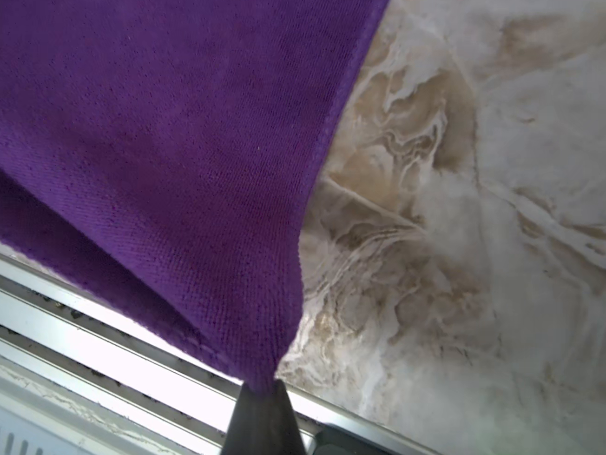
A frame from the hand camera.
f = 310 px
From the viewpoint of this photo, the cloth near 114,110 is 14.3 centimetres away.
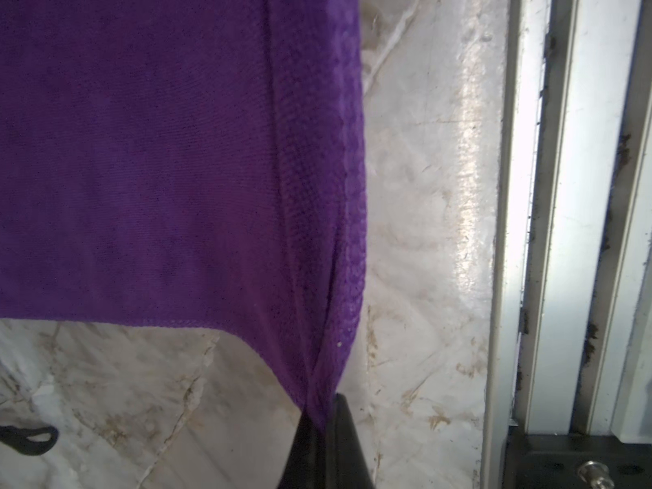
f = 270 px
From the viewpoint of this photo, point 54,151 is 12.9 centimetres away.
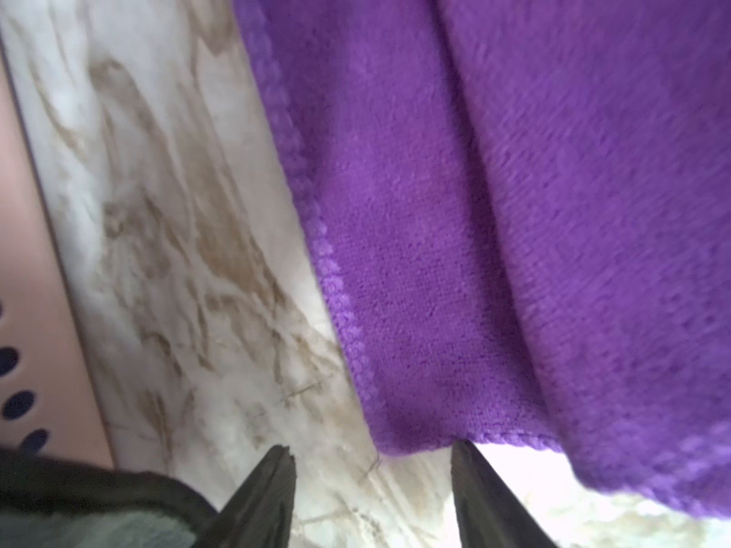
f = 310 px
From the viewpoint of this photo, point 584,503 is 8.6 centimetres away.
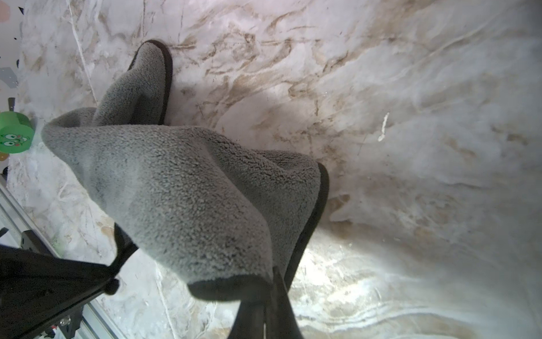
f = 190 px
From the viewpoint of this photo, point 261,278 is 7.3 centimetres away.
